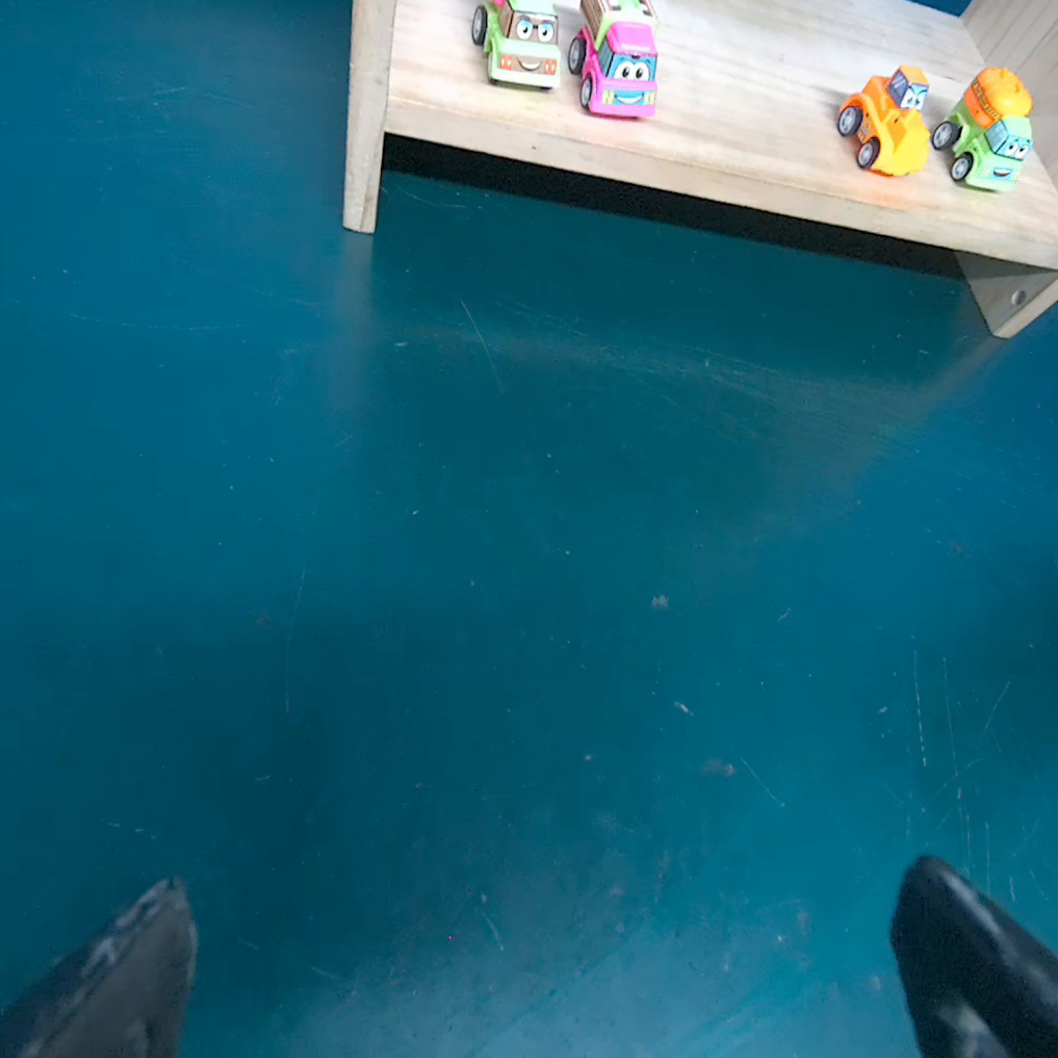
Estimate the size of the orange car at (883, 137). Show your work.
Actual size ≈ 4.5 cm
Opposite edges: (882, 76), (884, 174)
Size in the image = √((884 - 882)² + (174 - 76)²) = 98 px
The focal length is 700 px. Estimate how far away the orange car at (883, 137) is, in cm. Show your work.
Depth = focal length · actual size / size in the image = 700 · 4.5 / 98 = 32.1 cm
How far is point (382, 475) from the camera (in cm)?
26.4
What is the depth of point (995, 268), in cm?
42.0
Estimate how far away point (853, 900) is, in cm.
24.4
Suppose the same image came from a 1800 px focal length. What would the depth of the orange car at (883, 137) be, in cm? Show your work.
Depth = focal length · actual size / size in the image = 1800 · 4.5 / 98 = 82.7 cm
